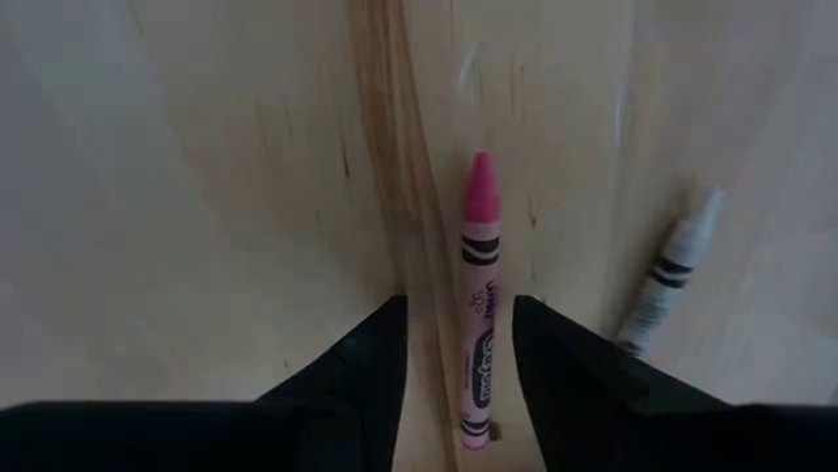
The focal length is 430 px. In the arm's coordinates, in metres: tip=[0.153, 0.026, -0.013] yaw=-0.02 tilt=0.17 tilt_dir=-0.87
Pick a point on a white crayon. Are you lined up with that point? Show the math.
White crayon: pixel (671, 268)
Where the gripper would land: (463, 310)
Offset right in the image ≈ 0.055 m
Offset up in the image ≈ 0.008 m
Image right, in the arm's axes = (cos(yaw), sin(yaw)) = (cos(-0.02), sin(-0.02)) = (1.000, -0.020)
Image up, in the arm's axes = (-sin(yaw), cos(yaw)) = (0.020, 1.000)
Move = offset right * image right + offset up * image up = 0.055 * (1.000, -0.020) + 0.008 * (0.020, 1.000) = (0.055, 0.007) m
Target = tip + move = (0.153, 0.026) + (0.055, 0.007) = (0.208, 0.033) m
Length of the move = sqrt(0.055^2 + 0.007^2) = 0.055 m
Lined up (within 0.02 m)? 0.055 >= 0.02, so no
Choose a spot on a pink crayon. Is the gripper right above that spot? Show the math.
Pink crayon: pixel (479, 283)
Where the gripper would land: (463, 310)
Offset right in the image ≈ 0.003 m
Offset up in the image ≈ 0.010 m
Image right, in the arm's axes = (cos(yaw), sin(yaw)) = (cos(-0.02), sin(-0.02)) = (1.000, -0.020)
Image up, in the arm's axes = (-sin(yaw), cos(yaw)) = (0.020, 1.000)
Move = offset right * image right + offset up * image up = 0.003 * (1.000, -0.020) + 0.010 * (0.020, 1.000) = (0.003, 0.010) m
Target = tip + move = (0.153, 0.026) + (0.003, 0.010) = (0.156, 0.036) m
Length of the move = sqrt(0.003^2 + 0.010^2) = 0.010 m
Lined up (within 0.02 m)? 0.010 < 0.02, so yes
